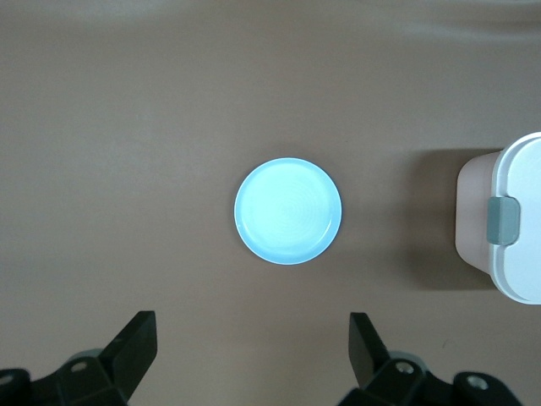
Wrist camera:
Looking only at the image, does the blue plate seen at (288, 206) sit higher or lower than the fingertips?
higher
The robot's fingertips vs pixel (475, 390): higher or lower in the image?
higher
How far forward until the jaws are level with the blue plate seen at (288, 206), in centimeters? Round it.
42 cm
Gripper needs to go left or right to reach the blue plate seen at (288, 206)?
right
